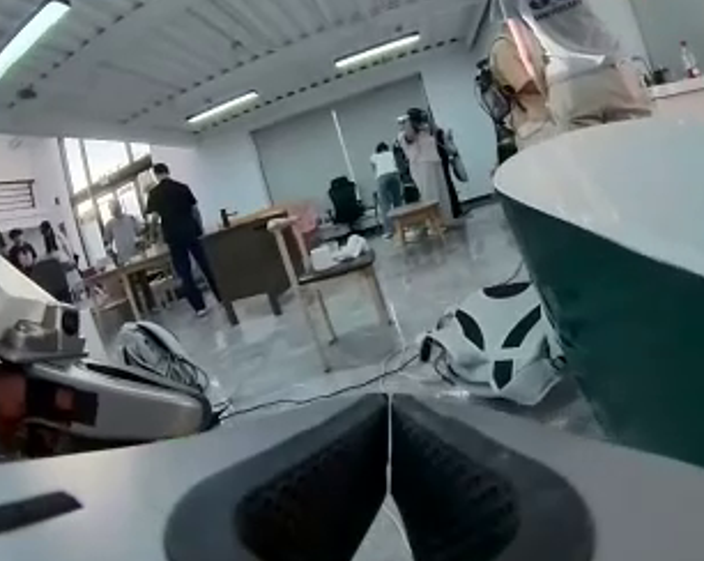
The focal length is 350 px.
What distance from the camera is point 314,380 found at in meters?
1.50

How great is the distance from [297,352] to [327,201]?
10.070ft

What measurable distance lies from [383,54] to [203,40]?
7.458ft

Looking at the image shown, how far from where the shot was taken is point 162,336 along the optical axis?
165.4 cm

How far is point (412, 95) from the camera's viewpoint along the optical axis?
13.441 feet

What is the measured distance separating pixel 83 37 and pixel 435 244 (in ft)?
13.23

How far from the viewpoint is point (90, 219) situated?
456.6 cm

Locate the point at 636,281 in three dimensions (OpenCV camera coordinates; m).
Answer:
(0.279, 0.011, 0.283)

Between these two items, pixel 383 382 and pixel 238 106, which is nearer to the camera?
pixel 383 382

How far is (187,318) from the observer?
3.55 meters

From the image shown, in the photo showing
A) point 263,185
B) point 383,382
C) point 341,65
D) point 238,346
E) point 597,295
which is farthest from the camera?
point 263,185

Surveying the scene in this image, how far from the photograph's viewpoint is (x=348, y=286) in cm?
289.2

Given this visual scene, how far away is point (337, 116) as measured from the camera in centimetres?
430.5

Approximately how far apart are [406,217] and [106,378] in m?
2.89

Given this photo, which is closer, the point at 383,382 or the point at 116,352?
the point at 383,382

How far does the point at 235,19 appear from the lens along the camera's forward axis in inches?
117.59

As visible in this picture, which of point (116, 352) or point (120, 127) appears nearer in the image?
point (116, 352)

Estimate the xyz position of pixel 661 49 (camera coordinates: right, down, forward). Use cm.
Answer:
(190.1, -135.8, 134.8)

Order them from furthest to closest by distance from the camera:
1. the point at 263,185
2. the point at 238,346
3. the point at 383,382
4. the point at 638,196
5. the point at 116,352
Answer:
1. the point at 263,185
2. the point at 238,346
3. the point at 116,352
4. the point at 383,382
5. the point at 638,196

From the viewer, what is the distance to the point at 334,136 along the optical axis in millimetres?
4367

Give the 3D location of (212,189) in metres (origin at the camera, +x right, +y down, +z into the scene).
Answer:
(-2.003, -1.243, 4.712)

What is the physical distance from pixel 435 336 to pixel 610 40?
1.14m

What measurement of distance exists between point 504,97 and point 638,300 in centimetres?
215.6
